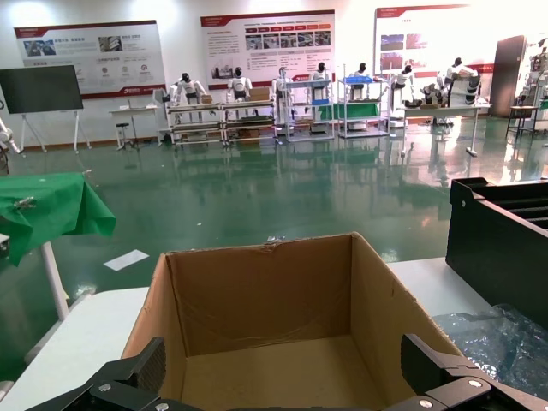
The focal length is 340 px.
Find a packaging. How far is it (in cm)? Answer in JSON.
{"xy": [294, 323], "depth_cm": 46.5}
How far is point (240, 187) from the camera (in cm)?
408.5
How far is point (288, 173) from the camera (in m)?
4.560
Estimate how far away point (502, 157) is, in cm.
452.4
